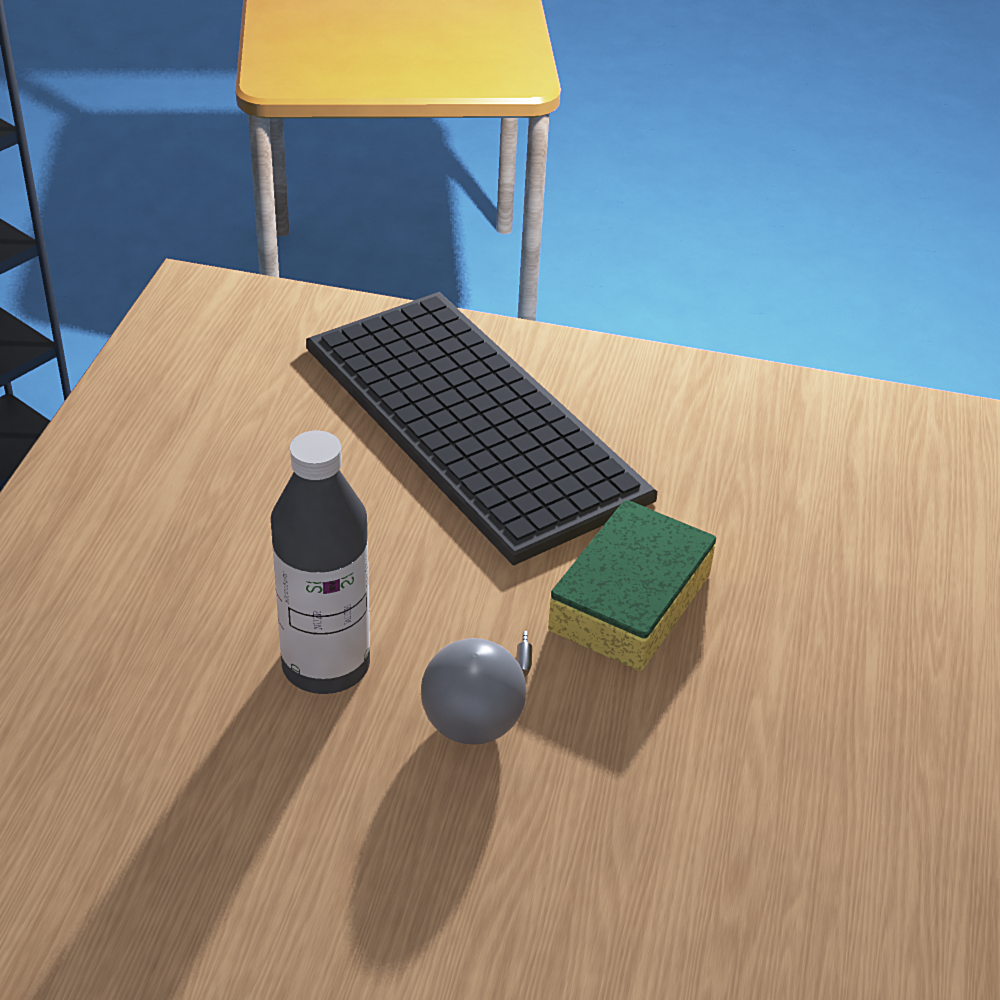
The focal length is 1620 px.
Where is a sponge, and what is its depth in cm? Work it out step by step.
Position in the image: (631, 584)
Edge pixels: (584, 549), (679, 616)
Apparent span = √((679 - 584)² + (616 - 549)²) = 116 px
Physical span ≈ 8.0 cm
Distance = focal length · physical span / apparent span = 1620 · 8.0 / 116 = 111.7 cm
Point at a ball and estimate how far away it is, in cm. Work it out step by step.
Position in the image: (473, 691)
Edge pixels: (473, 638), (473, 744)
Apparent span = 744 - 638 = 106 px
Physical span ≈ 6.5 cm
Distance = focal length · physical span / apparent span = 1620 · 6.5 / 106 = 99.3 cm
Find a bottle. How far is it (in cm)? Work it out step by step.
Position in the image: (321, 570)
Edge pixels: (274, 564), (367, 560)
Apparent span = √((367 - 274)² + (564 - 560)²) = 93 px
Physical span ≈ 5.7 cm
Distance = focal length · physical span / apparent span = 1620 · 5.7 / 93 = 99.3 cm
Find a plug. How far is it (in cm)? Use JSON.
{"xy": [524, 654], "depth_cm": 107.7}
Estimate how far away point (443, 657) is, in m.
1.005
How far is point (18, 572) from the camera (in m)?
1.130
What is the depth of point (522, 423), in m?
1.247
